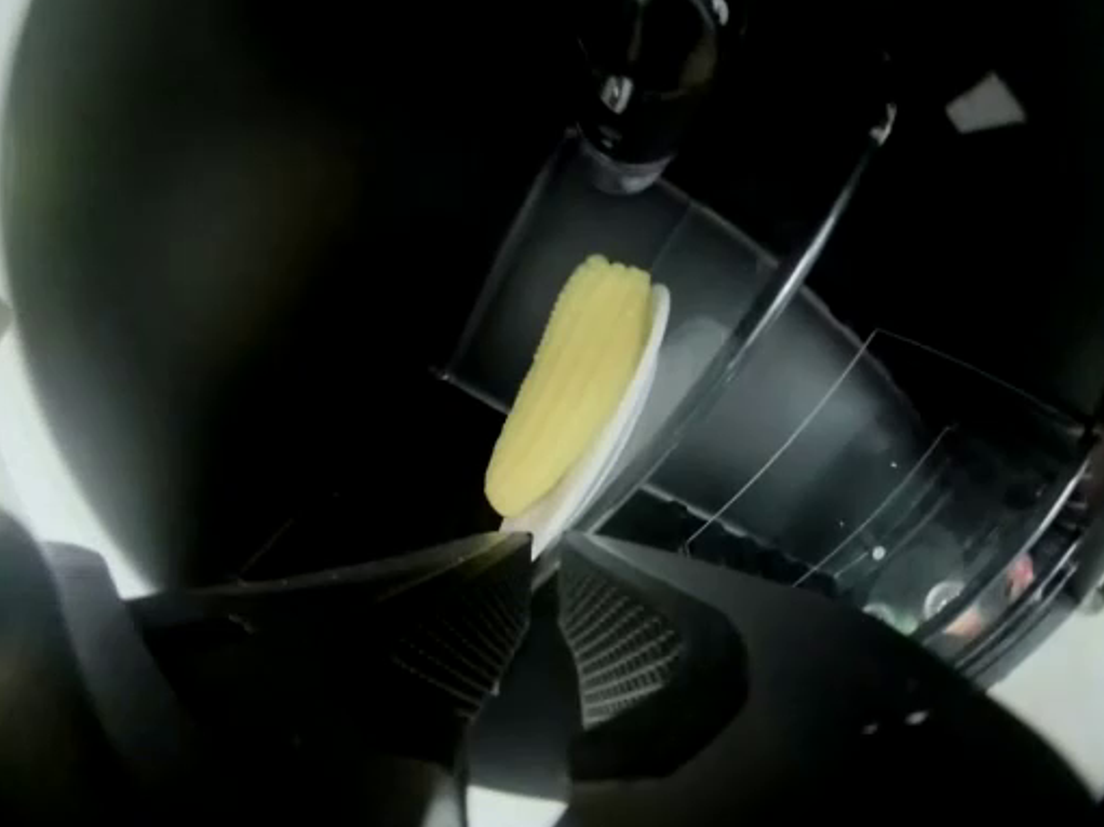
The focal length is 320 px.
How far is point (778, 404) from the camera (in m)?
0.314
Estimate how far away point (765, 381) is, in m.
0.305
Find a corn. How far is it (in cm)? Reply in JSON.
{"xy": [588, 350], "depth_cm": 13.5}
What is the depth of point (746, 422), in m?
0.325
